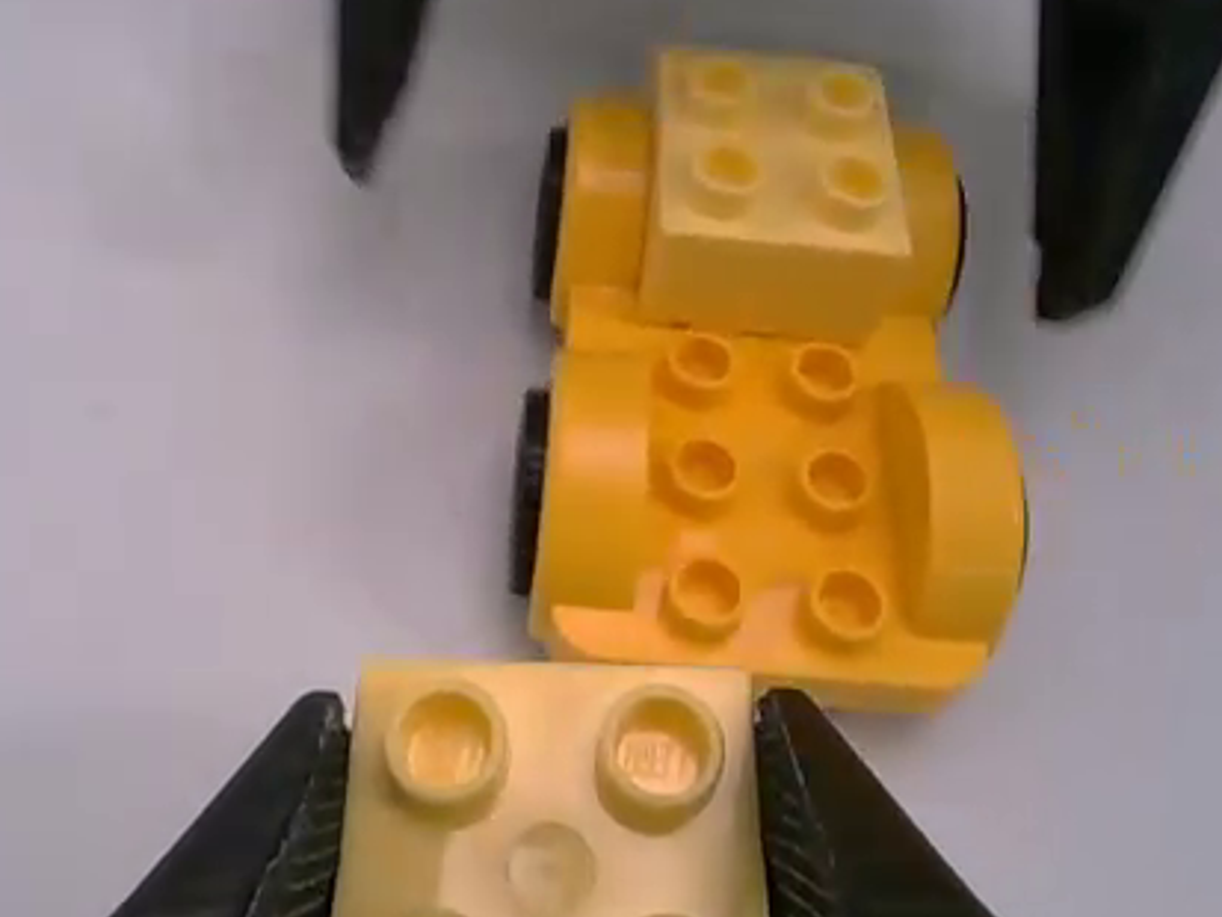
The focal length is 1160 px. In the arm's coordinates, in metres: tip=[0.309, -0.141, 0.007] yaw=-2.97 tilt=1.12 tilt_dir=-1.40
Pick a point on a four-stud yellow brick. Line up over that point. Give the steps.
Four-stud yellow brick: pixel (554, 862)
Where the gripper would land: (534, 764)
Offset right in the picture: about 0.002 m
Offset up in the picture: about -0.008 m
Picture right, in the arm's axes = (cos(yaw), sin(yaw)) = (cos(-2.97), sin(-2.97)) = (-0.985, -0.171)
Picture up, in the arm's axes = (-sin(yaw), cos(yaw)) = (0.171, -0.985)
Move = offset right * picture right + offset up * picture up = 0.002 * (-0.985, -0.171) + (-0.008) * (0.171, -0.985) = (-0.003, 0.008) m
Target = tip + move = (0.309, -0.141) + (-0.003, 0.008) = (0.306, -0.133) m
Distance to move = sqrt((-0.003)^2 + 0.008^2) = 0.009 m
Lined up already (within 0.02 m)? 0.009 < 0.02, so yes
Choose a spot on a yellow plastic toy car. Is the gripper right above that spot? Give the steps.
Yellow plastic toy car: pixel (761, 483)
Where the gripper would land: (534, 764)
Offset right in the picture: about 0.029 m
Offset up in the picture: about 0.044 m
Picture right, in the arm's axes = (cos(yaw), sin(yaw)) = (cos(-2.97), sin(-2.97)) = (-0.985, -0.171)
Picture up, in the arm's axes = (-sin(yaw), cos(yaw)) = (0.171, -0.985)
Move = offset right * picture right + offset up * picture up = 0.029 * (-0.985, -0.171) + 0.044 * (0.171, -0.985) = (-0.021, -0.048) m
Target = tip + move = (0.309, -0.141) + (-0.021, -0.048) = (0.288, -0.189) m
Distance to move = sqrt((-0.021)^2 + (-0.048)^2) = 0.052 m
Lined up (within 0.02 m)? 0.052 >= 0.02, so no
